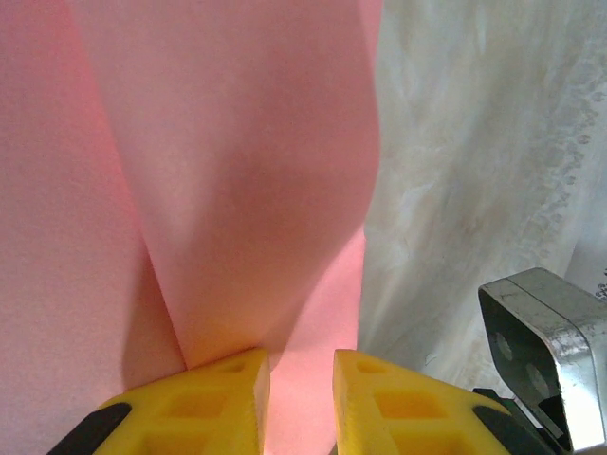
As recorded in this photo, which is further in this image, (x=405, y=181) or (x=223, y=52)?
(x=405, y=181)

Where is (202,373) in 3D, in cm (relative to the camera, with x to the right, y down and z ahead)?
(-1.9, 2.9, 7.5)

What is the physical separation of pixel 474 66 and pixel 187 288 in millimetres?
124

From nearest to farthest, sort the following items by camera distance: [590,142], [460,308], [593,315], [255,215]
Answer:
[255,215], [593,315], [460,308], [590,142]

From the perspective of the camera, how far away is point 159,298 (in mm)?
68

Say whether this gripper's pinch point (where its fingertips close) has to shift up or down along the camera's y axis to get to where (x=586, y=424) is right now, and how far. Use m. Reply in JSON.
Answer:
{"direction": "down", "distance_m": 0.018}

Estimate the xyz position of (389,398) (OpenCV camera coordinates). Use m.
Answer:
(0.017, 0.032, 0.070)

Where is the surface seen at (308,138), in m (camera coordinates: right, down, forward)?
(0.002, -0.020, 0.080)

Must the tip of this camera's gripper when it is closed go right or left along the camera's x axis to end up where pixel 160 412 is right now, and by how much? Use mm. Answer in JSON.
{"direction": "left", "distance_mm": 24}

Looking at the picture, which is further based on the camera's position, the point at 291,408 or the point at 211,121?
the point at 291,408

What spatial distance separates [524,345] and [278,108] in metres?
0.100

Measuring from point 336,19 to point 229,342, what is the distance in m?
0.073

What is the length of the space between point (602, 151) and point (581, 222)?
0.319ft

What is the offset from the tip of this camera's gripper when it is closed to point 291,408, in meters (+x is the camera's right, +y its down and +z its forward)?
(-0.002, 0.015, 0.010)

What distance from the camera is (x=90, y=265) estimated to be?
0.189 ft

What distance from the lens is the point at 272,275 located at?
0.084m

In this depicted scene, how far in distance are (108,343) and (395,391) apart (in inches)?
2.07

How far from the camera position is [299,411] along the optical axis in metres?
0.107

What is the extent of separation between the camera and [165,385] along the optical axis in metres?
0.071

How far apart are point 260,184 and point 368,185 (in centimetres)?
3.7

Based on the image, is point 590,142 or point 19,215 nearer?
point 19,215

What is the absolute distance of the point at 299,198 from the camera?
83 millimetres

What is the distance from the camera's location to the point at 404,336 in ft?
0.517

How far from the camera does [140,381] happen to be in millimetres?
70

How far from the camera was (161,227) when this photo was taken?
63 mm

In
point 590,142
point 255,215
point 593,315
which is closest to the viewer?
point 255,215

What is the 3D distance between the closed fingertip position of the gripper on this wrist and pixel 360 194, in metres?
0.047
